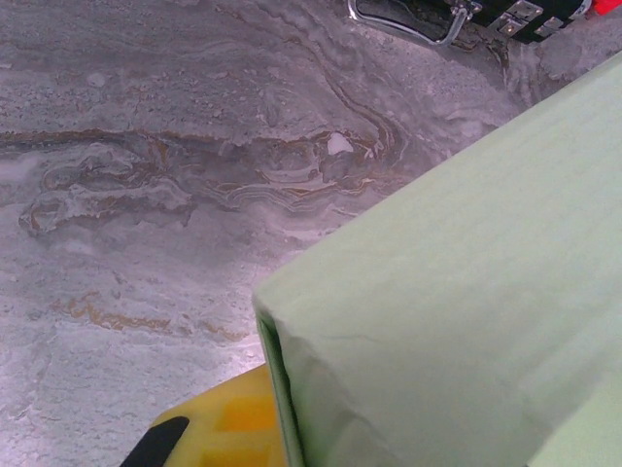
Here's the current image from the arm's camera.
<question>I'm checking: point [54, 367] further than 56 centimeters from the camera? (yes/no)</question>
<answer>no</answer>
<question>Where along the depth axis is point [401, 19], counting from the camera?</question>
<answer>33.9 centimeters</answer>
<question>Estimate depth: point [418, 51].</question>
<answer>34.0 centimeters</answer>
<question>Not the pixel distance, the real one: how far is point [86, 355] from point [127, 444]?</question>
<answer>6.4 centimeters</answer>
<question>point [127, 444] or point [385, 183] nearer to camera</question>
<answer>point [127, 444]</answer>
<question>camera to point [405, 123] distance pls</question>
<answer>33.0 centimeters</answer>
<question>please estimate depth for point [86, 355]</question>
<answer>24.4 centimeters</answer>
